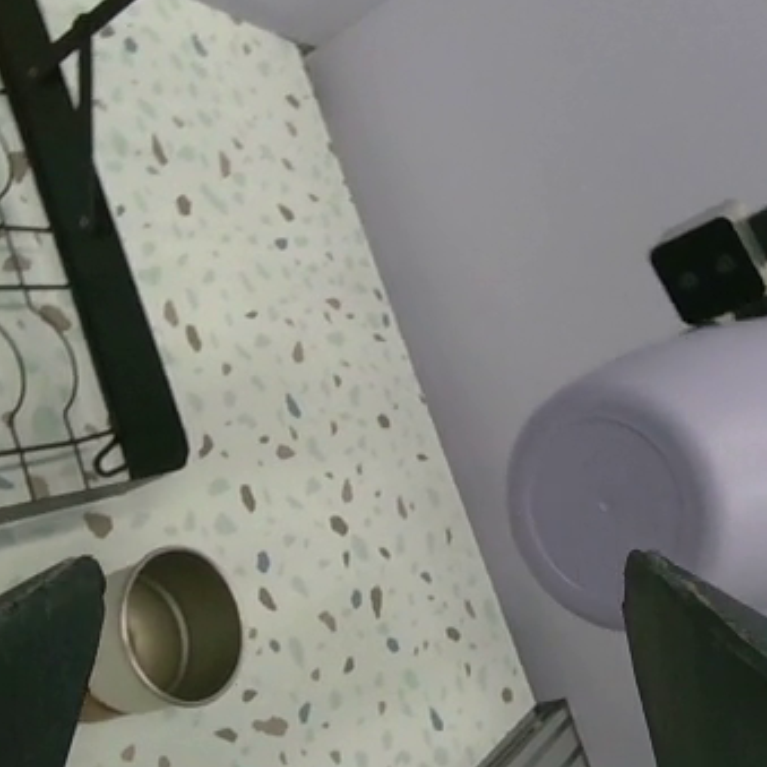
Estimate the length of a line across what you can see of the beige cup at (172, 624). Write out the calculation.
Actual size ≈ 8.0 cm
Endpoints: (158, 707), (186, 551)
Size in pixels = √((186 − 158)² + (707 − 551)²) = 158 px
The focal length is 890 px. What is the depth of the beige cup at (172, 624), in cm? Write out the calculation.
Distance from the camera = focal length × actual size / size in pixels = 890 × 8.0 / 158 = 45.1 cm
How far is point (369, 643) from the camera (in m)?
0.669
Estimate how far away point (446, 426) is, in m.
0.922
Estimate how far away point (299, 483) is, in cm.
66.7
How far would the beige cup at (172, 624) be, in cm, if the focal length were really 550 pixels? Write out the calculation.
Distance from the camera = focal length × actual size / size in pixels = 550 × 8.0 / 158 = 27.8 cm
